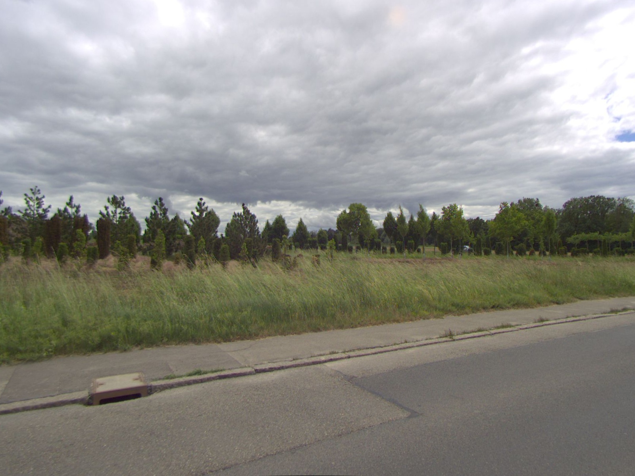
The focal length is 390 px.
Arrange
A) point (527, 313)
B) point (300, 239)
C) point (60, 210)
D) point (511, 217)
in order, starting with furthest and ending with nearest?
1. point (300, 239)
2. point (511, 217)
3. point (60, 210)
4. point (527, 313)

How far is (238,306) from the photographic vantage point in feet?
23.1

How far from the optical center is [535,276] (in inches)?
471

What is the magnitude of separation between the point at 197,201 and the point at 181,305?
2172cm

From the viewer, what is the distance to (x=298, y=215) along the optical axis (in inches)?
2214

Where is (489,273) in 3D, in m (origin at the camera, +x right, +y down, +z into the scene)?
(5.98, 1.17, 13.63)

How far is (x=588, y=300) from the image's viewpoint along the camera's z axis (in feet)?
35.9

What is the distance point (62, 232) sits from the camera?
86.0 ft

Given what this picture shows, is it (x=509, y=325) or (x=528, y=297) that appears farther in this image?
(x=528, y=297)

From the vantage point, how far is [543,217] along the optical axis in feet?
116

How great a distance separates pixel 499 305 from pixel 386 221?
46.7 m

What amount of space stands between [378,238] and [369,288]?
42.2 meters

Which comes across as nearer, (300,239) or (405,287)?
(405,287)

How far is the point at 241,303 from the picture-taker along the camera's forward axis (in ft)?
23.4

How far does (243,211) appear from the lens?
27123mm

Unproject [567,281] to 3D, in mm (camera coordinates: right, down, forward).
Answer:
(8220, 1368, 12927)

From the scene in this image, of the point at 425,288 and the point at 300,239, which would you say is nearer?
the point at 425,288

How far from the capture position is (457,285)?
9977 mm

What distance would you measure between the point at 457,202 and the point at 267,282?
1239 inches

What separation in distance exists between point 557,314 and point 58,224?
2670 cm

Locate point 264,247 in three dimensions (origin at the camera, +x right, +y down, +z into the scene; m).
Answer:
(-3.65, 0.64, 26.85)

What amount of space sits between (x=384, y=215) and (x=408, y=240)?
701 cm

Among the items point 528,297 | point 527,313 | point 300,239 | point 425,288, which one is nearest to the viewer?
point 527,313
